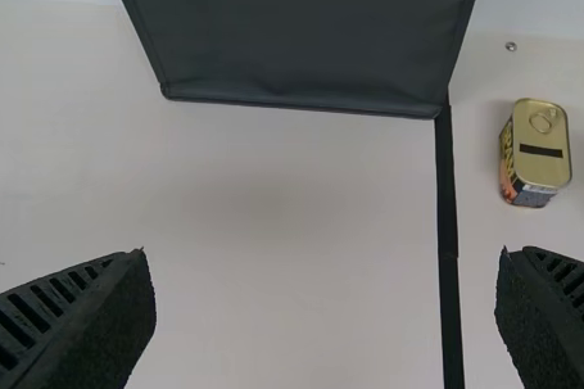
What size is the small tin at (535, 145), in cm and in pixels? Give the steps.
Physical size ≈ 10.9 cm
Edges: (535, 100), (535, 207)
Apparent size = 207 − 100 = 107 px
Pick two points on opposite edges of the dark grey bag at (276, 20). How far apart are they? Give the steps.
Physical size ≈ 29.2 cm
Edges: (132, 20), (467, 20)
Apparent size = 467 − 132 = 335 px
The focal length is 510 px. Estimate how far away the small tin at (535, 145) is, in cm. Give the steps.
Depth = focal length × physical size ÷ apparent size = 510 × 10.9 ÷ 107 = 52.0 cm
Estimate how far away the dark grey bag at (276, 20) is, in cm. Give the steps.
Depth = focal length × physical size ÷ apparent size = 510 × 29.2 ÷ 335 = 44.5 cm
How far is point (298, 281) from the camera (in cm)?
45.5
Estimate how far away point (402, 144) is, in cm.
52.7
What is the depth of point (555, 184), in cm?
46.5
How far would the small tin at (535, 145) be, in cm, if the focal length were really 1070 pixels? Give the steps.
Depth = focal length × physical size ÷ apparent size = 1070 × 10.9 ÷ 107 = 109.0 cm
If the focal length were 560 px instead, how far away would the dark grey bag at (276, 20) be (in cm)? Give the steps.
Depth = focal length × physical size ÷ apparent size = 560 × 29.2 ÷ 335 = 48.8 cm
